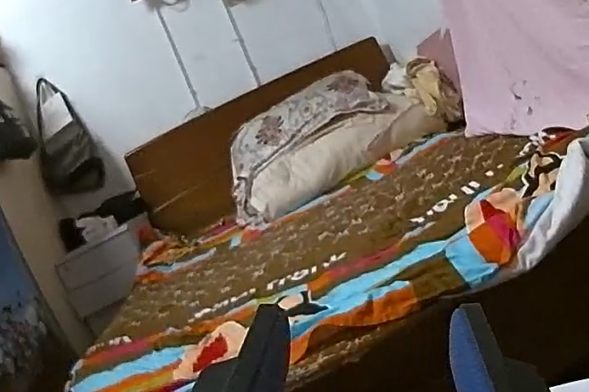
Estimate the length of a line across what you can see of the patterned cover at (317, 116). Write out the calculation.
True span ≈ 73.2 cm
Opposite edges: (234, 187), (363, 77)
Apparent span = sqrt((363 - 234)^2 + (187 - 77)^2) = 170 px
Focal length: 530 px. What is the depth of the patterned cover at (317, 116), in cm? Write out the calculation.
Distance from the camera = focal length * true span / apparent span = 530 * 73.2 / 170 = 228.2 cm
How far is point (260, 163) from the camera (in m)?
2.179
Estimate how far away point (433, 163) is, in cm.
162.4
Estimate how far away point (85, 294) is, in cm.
206.6
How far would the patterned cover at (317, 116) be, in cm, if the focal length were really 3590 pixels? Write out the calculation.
Distance from the camera = focal length * true span / apparent span = 3590 * 73.2 / 170 = 1545.8 cm
